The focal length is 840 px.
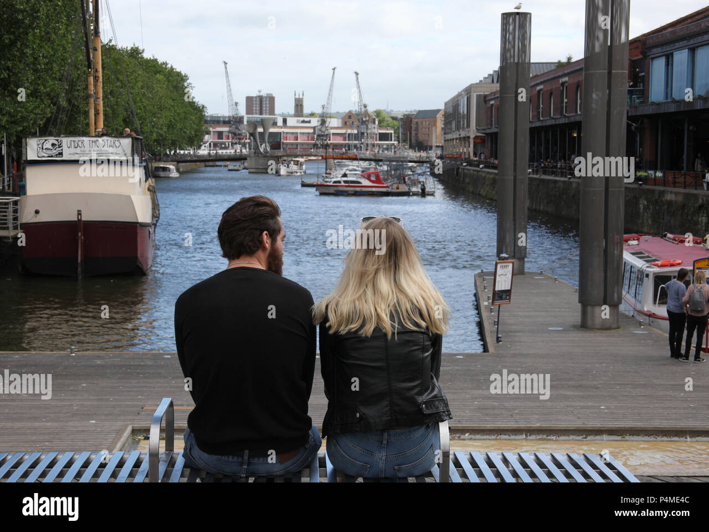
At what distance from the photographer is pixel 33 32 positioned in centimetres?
3696

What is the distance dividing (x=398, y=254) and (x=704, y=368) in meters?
8.98

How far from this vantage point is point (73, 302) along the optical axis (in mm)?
23982

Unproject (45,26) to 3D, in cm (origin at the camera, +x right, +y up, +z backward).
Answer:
(-1477, 1141, -4006)

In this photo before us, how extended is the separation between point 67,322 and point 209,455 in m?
17.9

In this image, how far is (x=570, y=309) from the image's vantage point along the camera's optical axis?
57.5 feet

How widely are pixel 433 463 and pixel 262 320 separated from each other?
121 cm

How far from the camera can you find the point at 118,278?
28.3 metres

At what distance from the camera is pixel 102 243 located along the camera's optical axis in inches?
1087

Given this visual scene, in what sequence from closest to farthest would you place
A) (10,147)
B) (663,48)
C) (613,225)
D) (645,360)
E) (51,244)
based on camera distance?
1. (645,360)
2. (613,225)
3. (51,244)
4. (663,48)
5. (10,147)

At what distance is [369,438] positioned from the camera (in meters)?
4.37

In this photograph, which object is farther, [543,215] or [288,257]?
[543,215]

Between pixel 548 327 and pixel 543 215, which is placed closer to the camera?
pixel 548 327

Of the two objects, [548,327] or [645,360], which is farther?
[548,327]

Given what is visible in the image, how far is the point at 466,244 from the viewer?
40616 millimetres

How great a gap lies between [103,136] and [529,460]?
25.5 metres

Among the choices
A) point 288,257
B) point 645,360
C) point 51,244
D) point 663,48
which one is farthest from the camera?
point 663,48

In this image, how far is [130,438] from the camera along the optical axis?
8441mm

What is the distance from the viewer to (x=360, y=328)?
425cm

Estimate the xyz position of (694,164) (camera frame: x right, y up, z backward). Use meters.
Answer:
(17.61, 5.22, -43.35)

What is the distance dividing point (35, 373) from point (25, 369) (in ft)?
1.32

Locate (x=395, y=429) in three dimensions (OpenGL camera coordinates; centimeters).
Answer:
(21, -85, -436)

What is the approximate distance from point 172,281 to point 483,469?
80.2 ft
